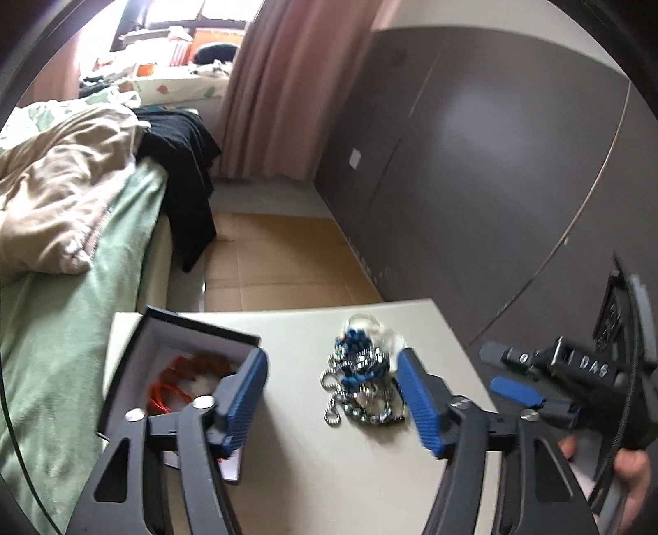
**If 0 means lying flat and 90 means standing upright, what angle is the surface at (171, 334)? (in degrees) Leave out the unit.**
84

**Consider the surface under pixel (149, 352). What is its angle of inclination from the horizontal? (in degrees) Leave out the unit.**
86

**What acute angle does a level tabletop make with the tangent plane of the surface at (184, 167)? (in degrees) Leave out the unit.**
88

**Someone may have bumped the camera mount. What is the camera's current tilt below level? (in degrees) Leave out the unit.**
38

